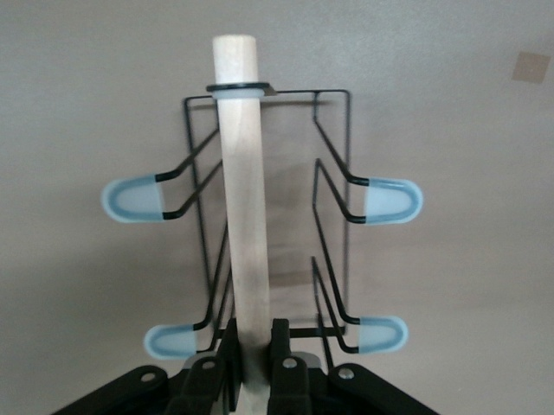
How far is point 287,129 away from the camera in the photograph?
304 millimetres

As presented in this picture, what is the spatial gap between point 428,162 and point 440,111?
0.154 ft

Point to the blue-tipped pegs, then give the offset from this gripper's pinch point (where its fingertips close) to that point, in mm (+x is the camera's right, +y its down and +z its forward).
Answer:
(391, 201), offset (55, -66, -31)

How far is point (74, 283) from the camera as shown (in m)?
0.345

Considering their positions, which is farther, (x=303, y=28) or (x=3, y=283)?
(x=3, y=283)

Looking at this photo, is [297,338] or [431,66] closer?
[431,66]

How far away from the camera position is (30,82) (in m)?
0.288

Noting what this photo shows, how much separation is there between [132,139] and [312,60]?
176mm

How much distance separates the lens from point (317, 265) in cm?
34.2

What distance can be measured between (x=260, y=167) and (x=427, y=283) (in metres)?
0.301

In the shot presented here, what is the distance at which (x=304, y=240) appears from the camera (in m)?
0.337

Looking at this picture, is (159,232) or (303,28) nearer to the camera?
(303,28)

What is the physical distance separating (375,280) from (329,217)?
0.288 feet

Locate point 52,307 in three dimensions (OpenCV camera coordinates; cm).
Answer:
(-24.1, 10.2, 35.3)

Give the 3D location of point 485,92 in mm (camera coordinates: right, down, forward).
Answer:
(186, -107, 300)

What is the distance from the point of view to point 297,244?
0.338 meters

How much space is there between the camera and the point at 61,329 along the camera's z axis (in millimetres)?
361

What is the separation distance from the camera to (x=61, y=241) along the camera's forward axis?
0.331 m
